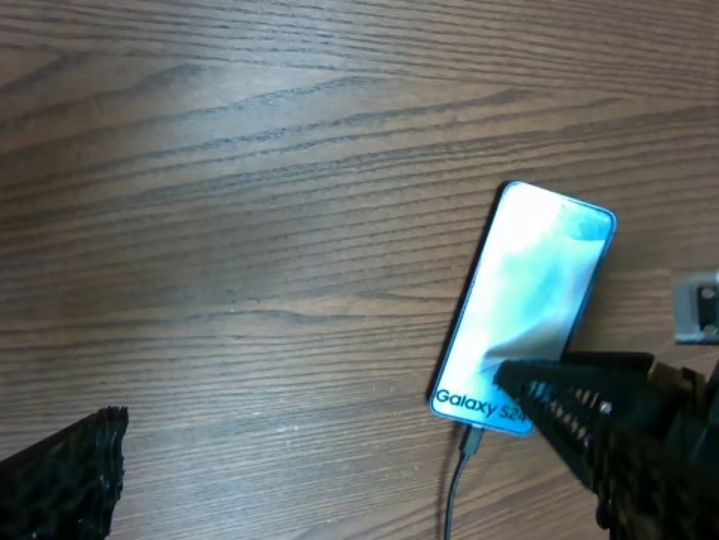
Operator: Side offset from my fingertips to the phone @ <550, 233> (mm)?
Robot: right by 119 mm
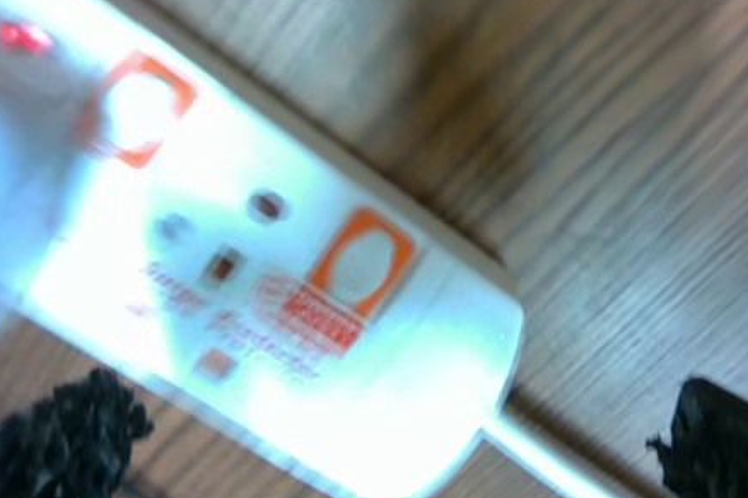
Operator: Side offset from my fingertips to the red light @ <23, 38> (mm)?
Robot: left by 72 mm
